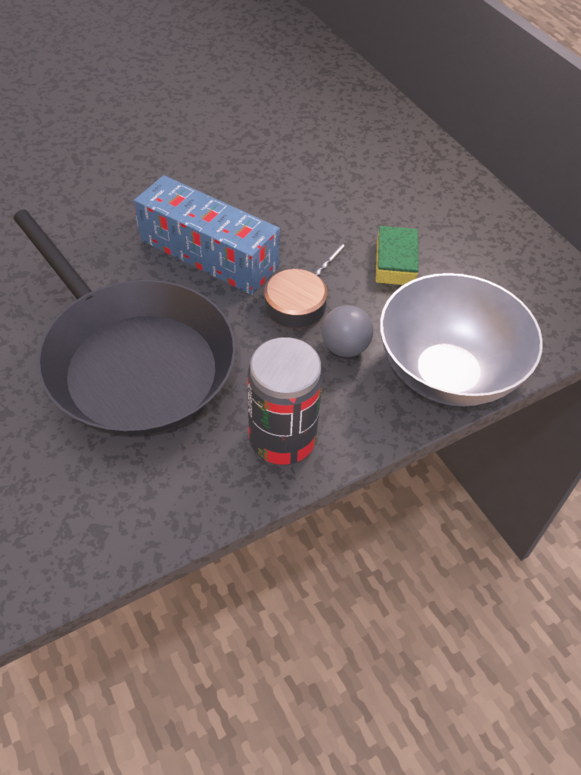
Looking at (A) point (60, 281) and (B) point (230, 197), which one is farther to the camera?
(B) point (230, 197)

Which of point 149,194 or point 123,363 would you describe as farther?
point 149,194

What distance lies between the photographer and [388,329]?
96.0cm

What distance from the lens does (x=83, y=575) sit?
0.800 meters

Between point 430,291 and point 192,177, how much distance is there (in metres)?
0.451

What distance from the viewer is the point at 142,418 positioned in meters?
0.918

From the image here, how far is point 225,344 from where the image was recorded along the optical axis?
957 mm

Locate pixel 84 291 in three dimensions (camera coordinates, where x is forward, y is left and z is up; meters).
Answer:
(0.985, 0.268, 0.126)

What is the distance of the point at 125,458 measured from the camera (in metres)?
0.888

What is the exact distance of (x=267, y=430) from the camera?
83.3cm

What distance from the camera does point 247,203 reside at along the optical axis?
1.169 meters

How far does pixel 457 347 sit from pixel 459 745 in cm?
82.8

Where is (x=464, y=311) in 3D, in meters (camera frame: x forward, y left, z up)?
(1.004, -0.230, 0.101)

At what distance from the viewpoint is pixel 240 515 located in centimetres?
84.8

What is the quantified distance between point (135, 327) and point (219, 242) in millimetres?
158

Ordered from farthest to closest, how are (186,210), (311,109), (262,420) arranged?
(311,109)
(186,210)
(262,420)

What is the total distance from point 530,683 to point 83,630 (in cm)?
88.7

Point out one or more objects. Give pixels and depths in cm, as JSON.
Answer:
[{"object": "pan", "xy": [131, 349], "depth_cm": 98.3}, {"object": "jar", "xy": [284, 399], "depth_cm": 78.8}]
